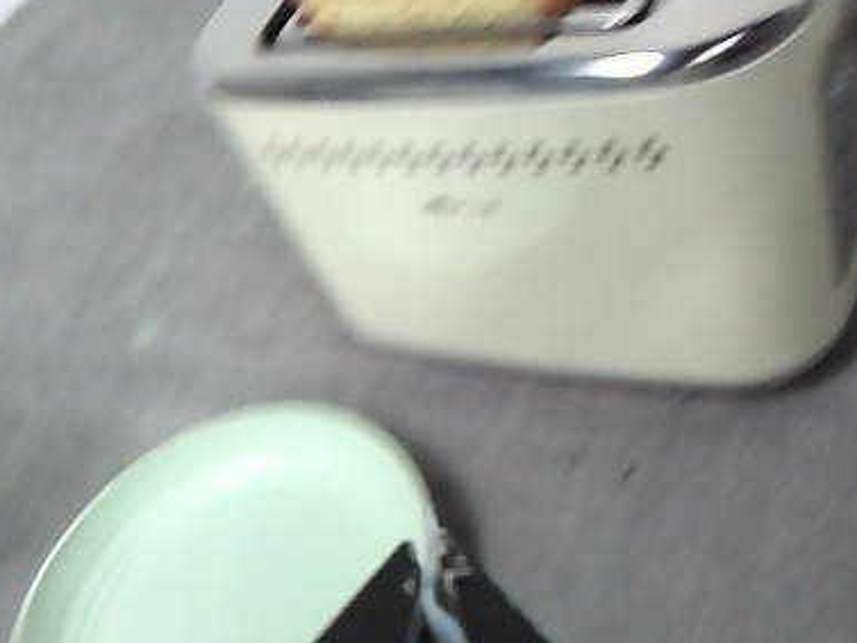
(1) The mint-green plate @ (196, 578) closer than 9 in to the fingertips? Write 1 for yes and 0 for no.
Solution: 0
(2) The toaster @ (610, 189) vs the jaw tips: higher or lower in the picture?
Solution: In the picture, the toaster @ (610, 189) appears higher than the jaw tips.
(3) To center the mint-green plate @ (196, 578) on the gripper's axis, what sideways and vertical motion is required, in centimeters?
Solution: It's 10.6 cm left and 18.7 cm down.
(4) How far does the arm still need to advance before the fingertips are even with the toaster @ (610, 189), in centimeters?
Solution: The toaster @ (610, 189) is 23.6 cm ahead.
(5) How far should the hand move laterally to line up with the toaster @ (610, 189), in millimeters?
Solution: It's 63 mm right.
